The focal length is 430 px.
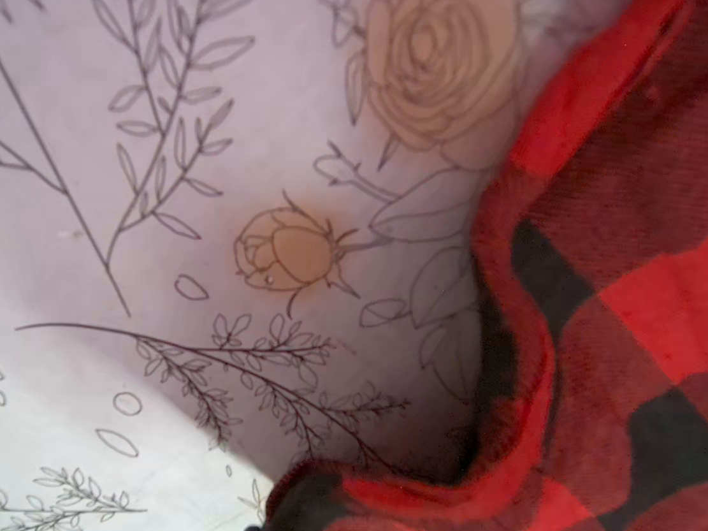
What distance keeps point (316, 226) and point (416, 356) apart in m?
0.038

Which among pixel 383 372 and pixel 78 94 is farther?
pixel 383 372

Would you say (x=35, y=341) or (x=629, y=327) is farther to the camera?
(x=629, y=327)

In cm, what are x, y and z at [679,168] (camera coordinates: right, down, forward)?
(5.0, -1.4, 8.1)

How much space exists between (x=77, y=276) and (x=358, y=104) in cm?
5.8

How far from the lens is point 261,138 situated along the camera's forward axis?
0.236ft

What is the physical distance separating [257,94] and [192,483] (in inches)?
3.33

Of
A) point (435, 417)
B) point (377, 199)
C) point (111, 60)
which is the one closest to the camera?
point (111, 60)

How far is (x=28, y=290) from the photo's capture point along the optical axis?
69mm

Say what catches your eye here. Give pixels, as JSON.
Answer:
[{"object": "hem", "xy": [501, 366]}]

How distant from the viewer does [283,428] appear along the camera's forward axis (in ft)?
0.320

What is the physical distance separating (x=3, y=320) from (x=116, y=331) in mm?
21

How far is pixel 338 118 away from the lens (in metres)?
0.075

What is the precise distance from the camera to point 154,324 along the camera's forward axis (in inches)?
3.10

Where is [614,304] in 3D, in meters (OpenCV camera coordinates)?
(0.049, 0.008, 0.094)

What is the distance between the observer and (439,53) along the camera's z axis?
0.075m

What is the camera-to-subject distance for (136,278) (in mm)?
74

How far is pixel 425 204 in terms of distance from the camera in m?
0.085
